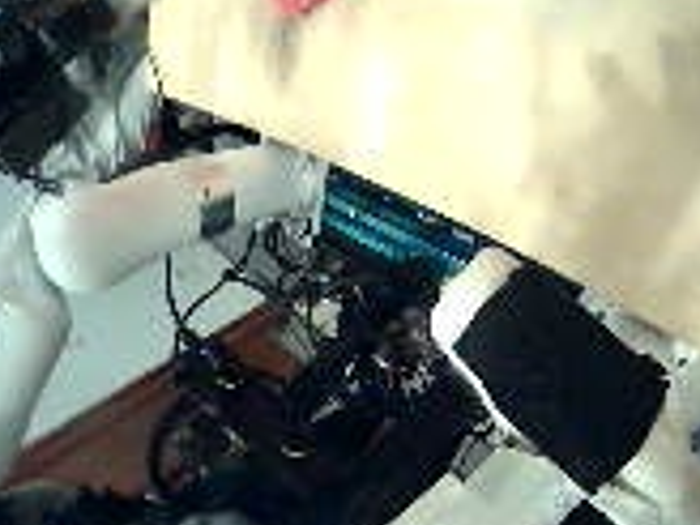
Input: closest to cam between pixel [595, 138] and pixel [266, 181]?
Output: Pixel [595, 138]
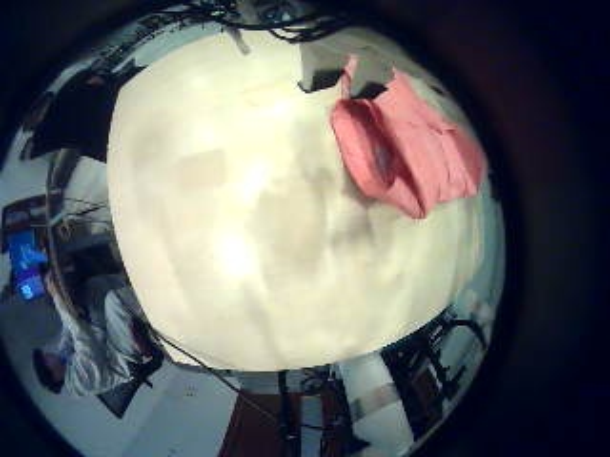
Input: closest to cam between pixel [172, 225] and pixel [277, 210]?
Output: Pixel [277, 210]
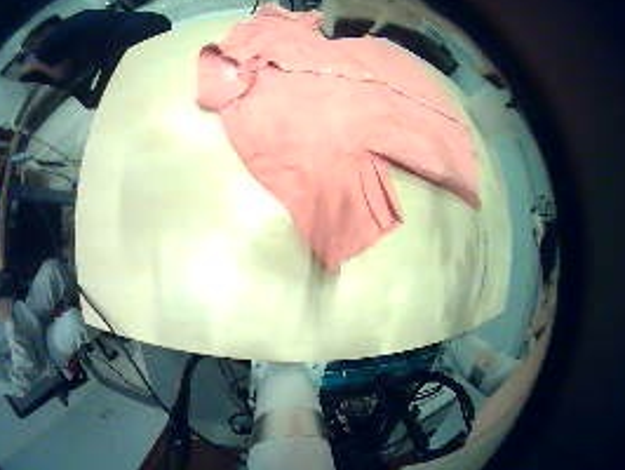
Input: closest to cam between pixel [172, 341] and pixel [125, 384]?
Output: Pixel [172, 341]
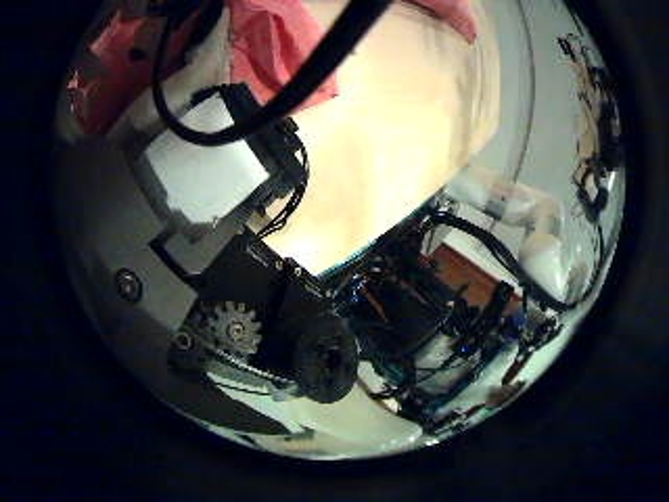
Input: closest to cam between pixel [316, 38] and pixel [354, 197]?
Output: Pixel [316, 38]
